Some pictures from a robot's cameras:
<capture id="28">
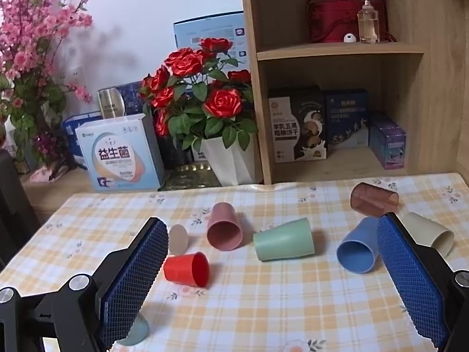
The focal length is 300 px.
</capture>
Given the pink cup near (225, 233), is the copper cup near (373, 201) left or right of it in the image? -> Right.
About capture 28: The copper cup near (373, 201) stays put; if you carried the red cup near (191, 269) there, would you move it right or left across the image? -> Right.
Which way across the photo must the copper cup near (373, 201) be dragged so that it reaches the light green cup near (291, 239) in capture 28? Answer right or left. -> Left.
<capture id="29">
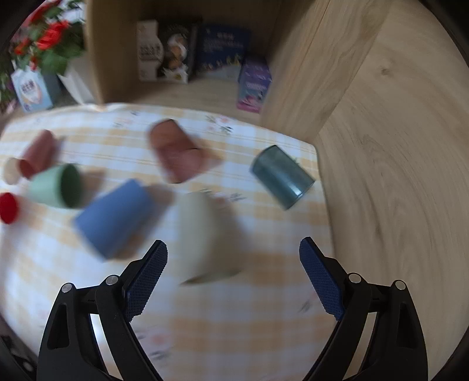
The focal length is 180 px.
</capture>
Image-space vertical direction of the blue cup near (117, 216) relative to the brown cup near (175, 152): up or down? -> Down.
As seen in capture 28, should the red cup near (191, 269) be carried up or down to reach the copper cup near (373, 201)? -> Up.
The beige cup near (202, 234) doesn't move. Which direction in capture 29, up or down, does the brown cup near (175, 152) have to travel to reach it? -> Down.
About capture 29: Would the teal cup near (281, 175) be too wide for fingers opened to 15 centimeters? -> No.
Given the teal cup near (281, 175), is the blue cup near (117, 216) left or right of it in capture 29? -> Left.
